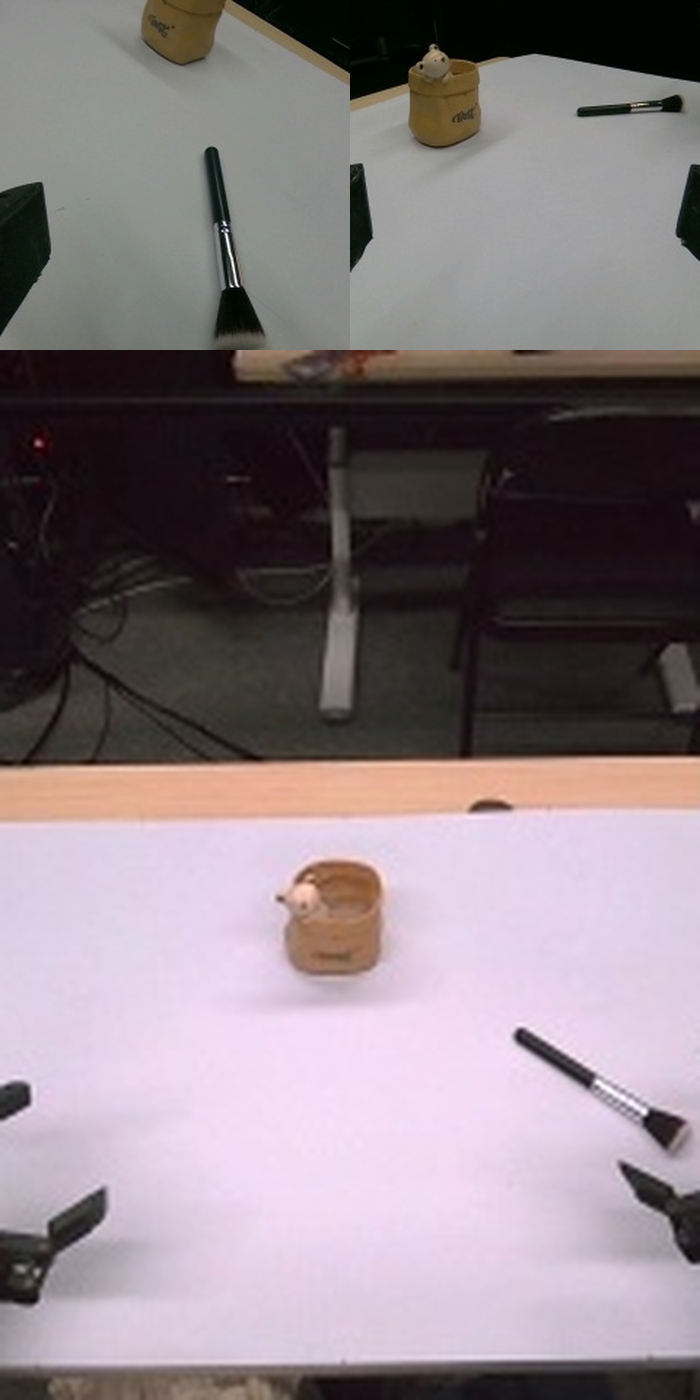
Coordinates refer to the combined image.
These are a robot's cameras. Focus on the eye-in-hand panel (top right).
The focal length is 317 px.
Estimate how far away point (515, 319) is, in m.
0.179
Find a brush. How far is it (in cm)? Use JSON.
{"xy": [629, 107], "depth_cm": 42.6}
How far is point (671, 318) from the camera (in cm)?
18.0
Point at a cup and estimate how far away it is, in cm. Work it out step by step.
Location: (444, 104)
Edges: (444, 52), (444, 146)
Span in pixels = 146 − 52 = 94 px
Actual span ≈ 9.7 cm
Depth = focal length × actual span ÷ span in pixels = 317 × 9.7 ÷ 94 = 32.7 cm
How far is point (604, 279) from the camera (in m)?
0.204
